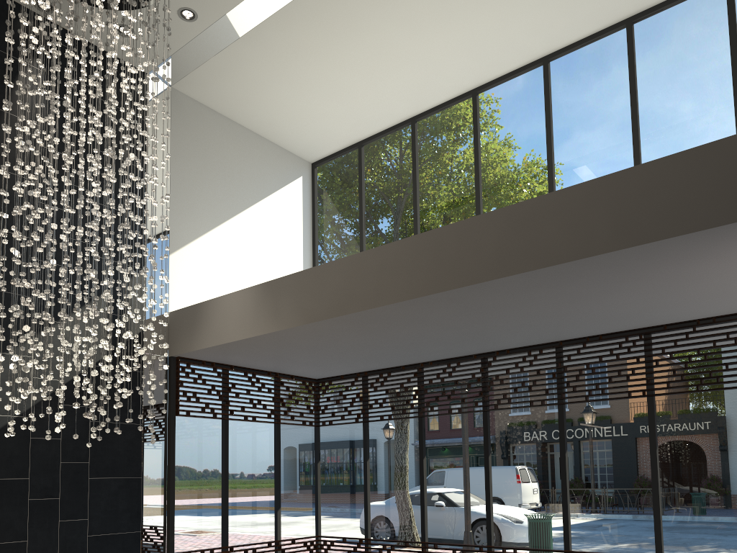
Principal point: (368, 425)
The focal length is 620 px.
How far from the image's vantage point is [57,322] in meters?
5.93

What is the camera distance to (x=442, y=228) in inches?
183

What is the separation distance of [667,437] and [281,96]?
5.73m

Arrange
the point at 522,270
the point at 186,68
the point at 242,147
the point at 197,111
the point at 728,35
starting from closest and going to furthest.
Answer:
the point at 522,270 → the point at 728,35 → the point at 186,68 → the point at 197,111 → the point at 242,147

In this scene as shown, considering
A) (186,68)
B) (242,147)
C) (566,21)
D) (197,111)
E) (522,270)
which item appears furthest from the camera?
(242,147)

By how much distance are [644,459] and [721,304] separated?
154 centimetres

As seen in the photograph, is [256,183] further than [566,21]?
Yes

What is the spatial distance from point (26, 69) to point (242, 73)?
2.18 m

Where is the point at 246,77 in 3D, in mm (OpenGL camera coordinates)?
(-1370, 3910, -6971)

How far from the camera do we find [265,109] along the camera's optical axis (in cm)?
759

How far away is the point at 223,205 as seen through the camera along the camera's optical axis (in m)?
7.59

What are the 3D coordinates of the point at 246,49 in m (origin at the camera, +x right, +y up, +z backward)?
(-1.28, 3.95, -6.52)

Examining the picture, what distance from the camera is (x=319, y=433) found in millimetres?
8528

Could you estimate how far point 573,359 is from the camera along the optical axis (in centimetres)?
626

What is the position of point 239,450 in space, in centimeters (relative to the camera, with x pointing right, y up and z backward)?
(-156, -30, -752)

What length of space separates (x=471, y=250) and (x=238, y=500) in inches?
171

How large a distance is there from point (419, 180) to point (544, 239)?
159 inches

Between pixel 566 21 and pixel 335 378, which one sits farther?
pixel 335 378

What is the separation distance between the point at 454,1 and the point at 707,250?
3816 millimetres

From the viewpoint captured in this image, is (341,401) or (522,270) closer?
(522,270)

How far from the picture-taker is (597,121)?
20.7ft

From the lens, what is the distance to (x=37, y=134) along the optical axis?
4880 millimetres

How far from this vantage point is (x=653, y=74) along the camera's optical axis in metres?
6.01
